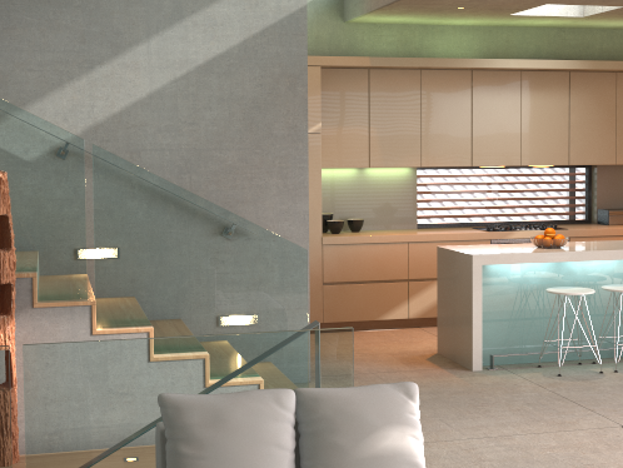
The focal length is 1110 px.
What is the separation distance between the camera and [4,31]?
24.7 feet

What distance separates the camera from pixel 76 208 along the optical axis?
643cm

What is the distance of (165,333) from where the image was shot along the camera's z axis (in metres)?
6.61

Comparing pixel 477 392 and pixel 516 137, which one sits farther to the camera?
pixel 516 137

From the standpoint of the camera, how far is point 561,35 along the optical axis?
1133cm

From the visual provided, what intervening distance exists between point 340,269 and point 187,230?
12.8 feet

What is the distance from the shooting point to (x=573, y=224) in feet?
37.9

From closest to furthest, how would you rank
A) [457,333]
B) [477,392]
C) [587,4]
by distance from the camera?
[477,392] → [457,333] → [587,4]

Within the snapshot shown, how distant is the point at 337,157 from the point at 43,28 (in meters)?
3.61

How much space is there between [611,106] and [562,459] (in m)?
5.85

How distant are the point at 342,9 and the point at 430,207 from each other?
7.21ft

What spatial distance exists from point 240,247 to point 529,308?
3053 mm

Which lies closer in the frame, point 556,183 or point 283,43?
point 283,43

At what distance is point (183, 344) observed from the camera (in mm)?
4488

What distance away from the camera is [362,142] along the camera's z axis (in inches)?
414

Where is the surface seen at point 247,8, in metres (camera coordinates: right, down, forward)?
(-0.46, -1.62, 7.90)

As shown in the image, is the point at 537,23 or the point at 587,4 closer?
the point at 587,4

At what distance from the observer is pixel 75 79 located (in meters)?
7.66

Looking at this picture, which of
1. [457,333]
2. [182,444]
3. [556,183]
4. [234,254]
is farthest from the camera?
[556,183]

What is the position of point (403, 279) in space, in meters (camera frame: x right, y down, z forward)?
(0.88, 0.43, 10.50)

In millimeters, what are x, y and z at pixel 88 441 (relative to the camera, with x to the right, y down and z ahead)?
(-881, 817, 4430)

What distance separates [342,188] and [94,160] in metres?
4.75

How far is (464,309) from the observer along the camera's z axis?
863 centimetres
